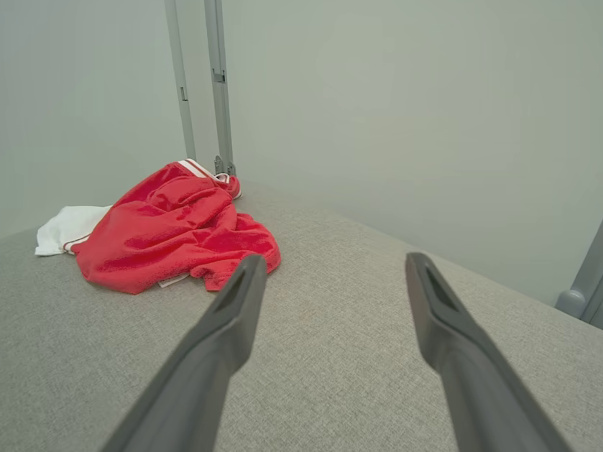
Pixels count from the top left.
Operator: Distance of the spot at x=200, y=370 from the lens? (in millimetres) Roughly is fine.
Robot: 72 millimeters
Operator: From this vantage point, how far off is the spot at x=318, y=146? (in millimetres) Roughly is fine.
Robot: 784 millimeters
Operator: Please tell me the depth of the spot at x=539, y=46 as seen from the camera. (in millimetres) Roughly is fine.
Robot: 462 millimeters
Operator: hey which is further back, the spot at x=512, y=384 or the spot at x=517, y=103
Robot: the spot at x=517, y=103
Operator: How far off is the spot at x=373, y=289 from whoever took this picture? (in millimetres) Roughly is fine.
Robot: 322 millimeters
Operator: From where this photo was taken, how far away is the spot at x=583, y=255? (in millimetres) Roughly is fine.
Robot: 500 millimeters
